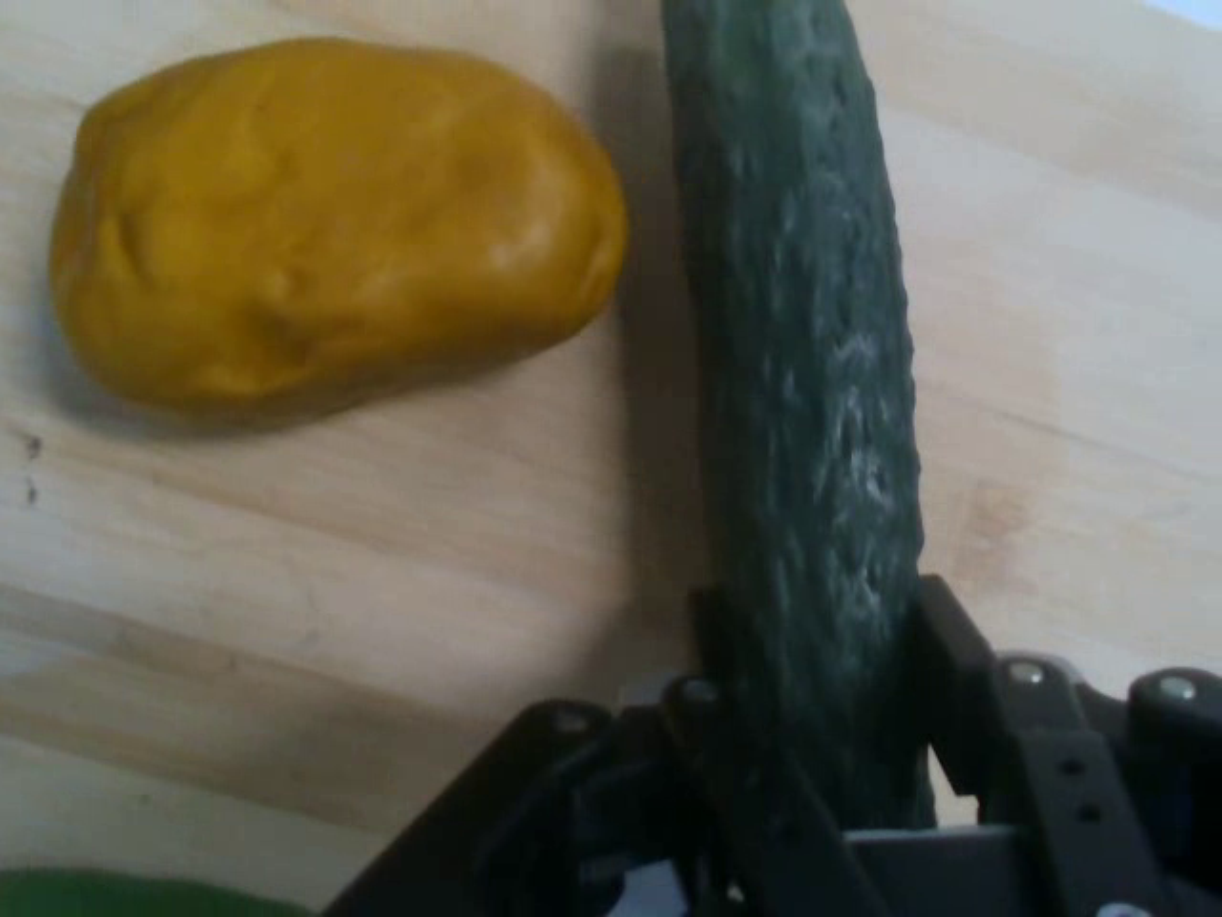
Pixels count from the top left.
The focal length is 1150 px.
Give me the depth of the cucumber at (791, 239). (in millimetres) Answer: 170 mm
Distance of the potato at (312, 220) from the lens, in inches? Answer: 6.7 in
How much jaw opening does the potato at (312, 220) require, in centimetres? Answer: 5.4 cm
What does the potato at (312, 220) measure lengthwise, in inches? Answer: 3.5 in
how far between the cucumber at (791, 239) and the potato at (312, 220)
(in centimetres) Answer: 7.0 cm
